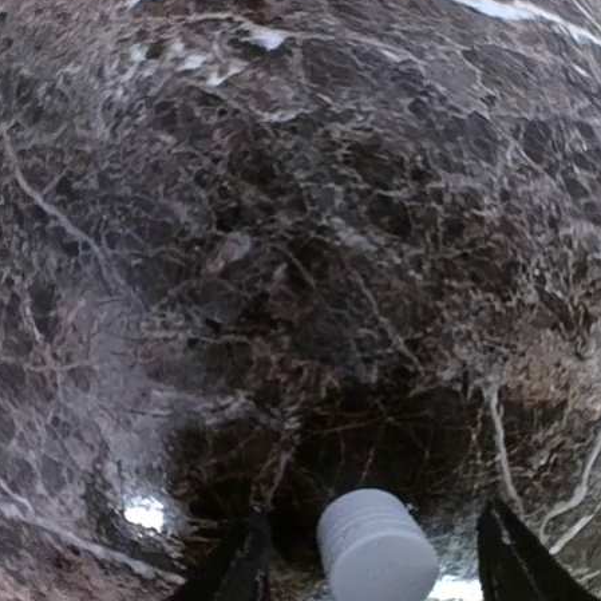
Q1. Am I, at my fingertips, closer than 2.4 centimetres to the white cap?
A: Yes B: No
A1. A

